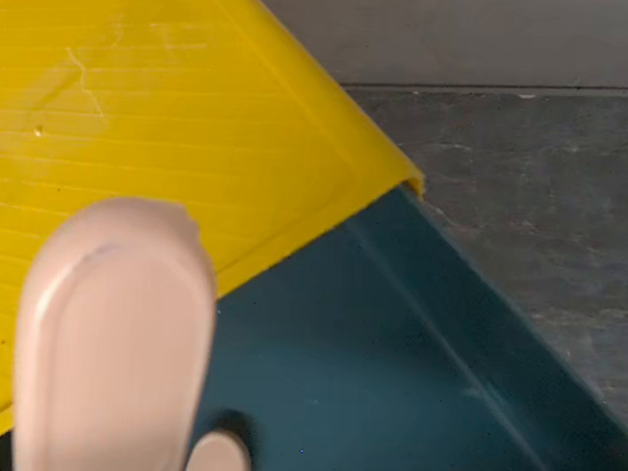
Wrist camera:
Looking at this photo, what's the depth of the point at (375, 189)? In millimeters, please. 184 millimeters
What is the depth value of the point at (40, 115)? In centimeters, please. 21.8 centimeters
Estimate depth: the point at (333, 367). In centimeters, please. 23.6 centimeters
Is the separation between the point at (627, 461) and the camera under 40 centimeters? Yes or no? yes
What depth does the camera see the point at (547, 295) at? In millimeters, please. 403 millimeters
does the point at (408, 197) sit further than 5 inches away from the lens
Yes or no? yes
